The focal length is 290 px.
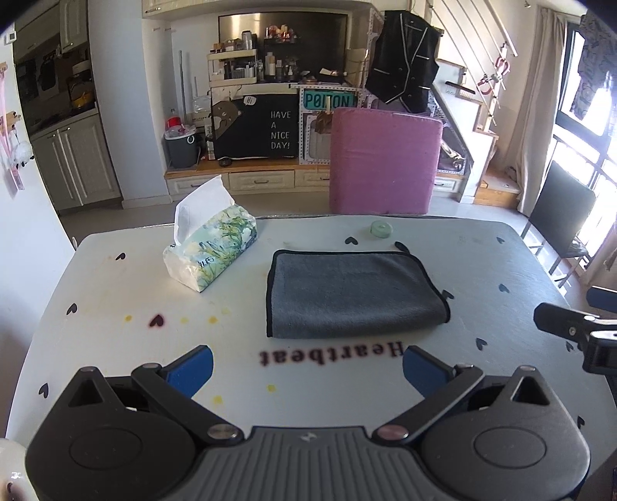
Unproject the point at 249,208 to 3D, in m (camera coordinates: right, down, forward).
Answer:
(-0.408, -0.515, 1.973)

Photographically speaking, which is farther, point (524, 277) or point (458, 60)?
point (458, 60)

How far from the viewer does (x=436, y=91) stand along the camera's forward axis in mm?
1527

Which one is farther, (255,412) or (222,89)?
(222,89)

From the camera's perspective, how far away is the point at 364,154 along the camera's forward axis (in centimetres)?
167.3

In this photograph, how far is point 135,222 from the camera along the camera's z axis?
6.160ft

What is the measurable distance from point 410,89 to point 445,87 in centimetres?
31.3

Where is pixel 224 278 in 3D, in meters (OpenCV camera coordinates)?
(-0.152, -0.005, 0.515)

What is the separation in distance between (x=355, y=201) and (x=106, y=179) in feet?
6.568

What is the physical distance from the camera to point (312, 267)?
0.524m

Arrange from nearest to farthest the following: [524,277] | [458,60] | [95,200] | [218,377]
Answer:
[218,377]
[524,277]
[458,60]
[95,200]

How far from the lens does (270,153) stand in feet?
6.410

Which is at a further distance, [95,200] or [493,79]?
[95,200]

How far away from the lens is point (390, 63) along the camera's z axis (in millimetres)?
1369

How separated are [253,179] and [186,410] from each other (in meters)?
2.125

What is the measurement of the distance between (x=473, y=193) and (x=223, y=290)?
250.2 centimetres

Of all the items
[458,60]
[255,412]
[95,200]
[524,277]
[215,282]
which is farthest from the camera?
[95,200]

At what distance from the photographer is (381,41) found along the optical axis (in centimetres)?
126.7

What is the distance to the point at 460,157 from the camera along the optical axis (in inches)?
77.29

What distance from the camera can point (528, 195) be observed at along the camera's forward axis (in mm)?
2150

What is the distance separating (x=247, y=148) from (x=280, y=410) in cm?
196.9

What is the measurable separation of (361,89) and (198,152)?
129.2cm

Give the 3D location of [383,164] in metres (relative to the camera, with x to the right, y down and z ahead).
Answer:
(0.500, -0.763, 1.729)
